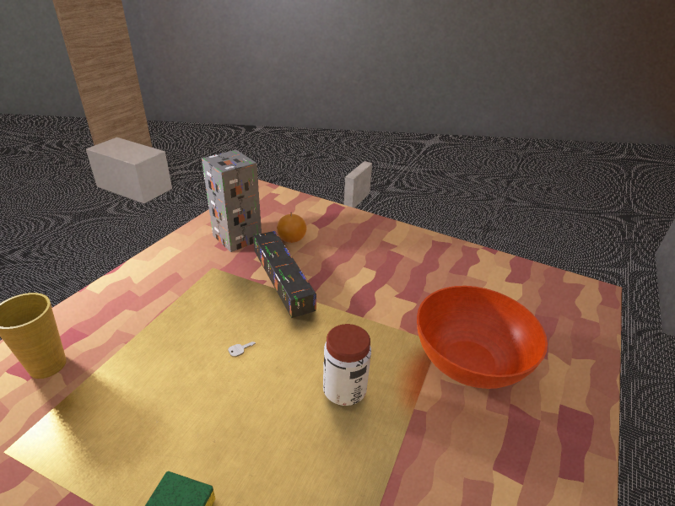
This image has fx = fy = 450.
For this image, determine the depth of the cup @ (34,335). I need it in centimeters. roughly 58.7 centimeters
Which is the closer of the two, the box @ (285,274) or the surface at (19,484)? the surface at (19,484)
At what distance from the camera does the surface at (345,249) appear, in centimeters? roughly 92.5 centimeters
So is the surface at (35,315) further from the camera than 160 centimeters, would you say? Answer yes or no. no
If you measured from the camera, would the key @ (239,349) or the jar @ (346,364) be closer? the jar
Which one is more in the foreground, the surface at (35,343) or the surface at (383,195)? the surface at (35,343)
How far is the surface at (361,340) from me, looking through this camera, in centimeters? roughly 58.0 centimeters
